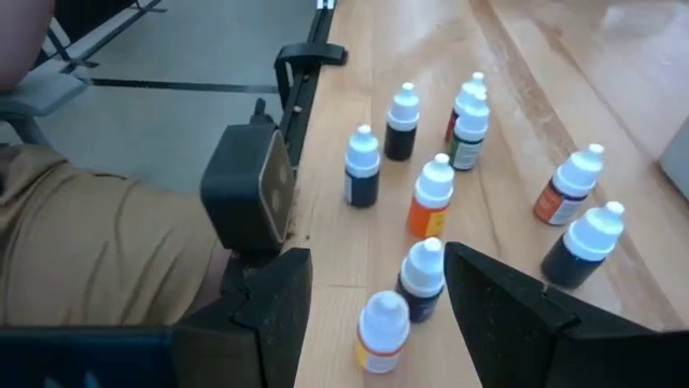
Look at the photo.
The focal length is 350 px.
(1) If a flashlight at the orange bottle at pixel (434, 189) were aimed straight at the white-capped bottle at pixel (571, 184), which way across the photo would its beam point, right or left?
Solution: right
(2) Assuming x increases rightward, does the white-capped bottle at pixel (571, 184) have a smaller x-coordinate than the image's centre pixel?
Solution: no
